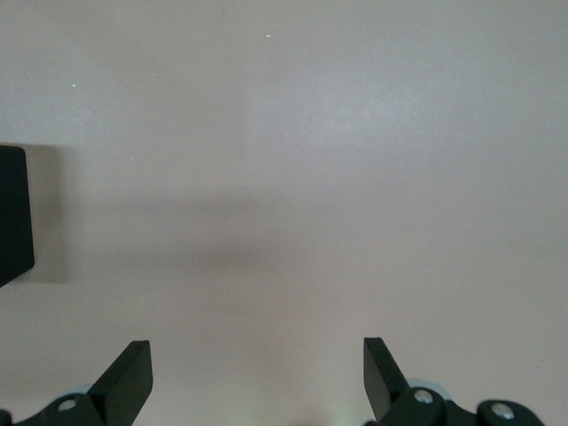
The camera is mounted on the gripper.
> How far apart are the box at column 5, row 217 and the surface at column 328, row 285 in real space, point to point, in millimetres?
Close to 545 mm.
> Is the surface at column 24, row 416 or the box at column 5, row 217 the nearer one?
The box at column 5, row 217 is closest.
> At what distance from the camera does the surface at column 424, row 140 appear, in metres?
0.596 m, roughly.
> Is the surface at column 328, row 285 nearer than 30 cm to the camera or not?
no
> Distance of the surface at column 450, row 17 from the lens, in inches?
Roughly 22.0 in.
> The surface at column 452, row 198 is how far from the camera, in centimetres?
Its depth is about 61.2 cm.
